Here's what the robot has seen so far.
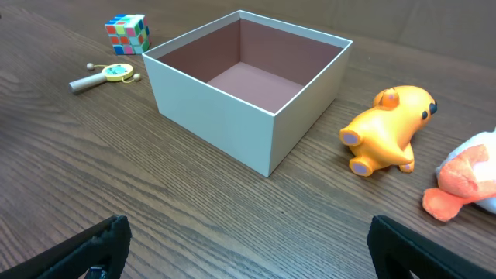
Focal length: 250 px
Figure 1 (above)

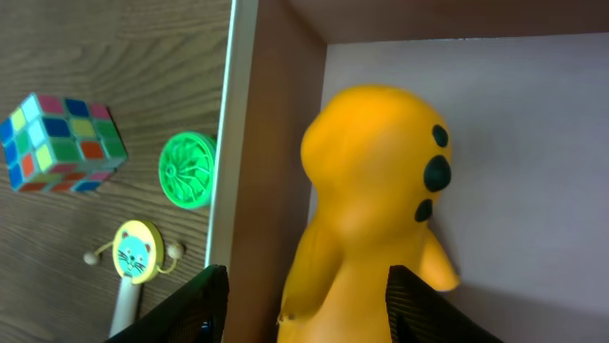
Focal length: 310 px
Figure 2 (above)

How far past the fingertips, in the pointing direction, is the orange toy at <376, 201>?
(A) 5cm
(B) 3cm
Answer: B
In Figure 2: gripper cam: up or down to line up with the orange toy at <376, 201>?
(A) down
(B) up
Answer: B
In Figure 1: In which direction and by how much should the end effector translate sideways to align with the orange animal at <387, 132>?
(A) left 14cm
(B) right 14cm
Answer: B
